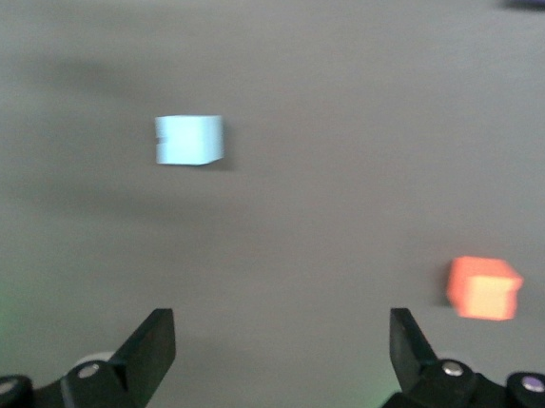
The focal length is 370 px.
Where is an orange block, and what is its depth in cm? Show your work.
Location: (483, 285)
Edges: (481, 317), (487, 259)
Apparent size = √((487 − 481)² + (317 − 259)²) = 58 px
Physical size ≈ 8.4 cm
Distance = focal length × physical size ÷ apparent size = 370 × 8.4 ÷ 58 = 53.6 cm
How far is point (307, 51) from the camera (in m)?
0.495
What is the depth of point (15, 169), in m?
0.572
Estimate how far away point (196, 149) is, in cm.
49.2
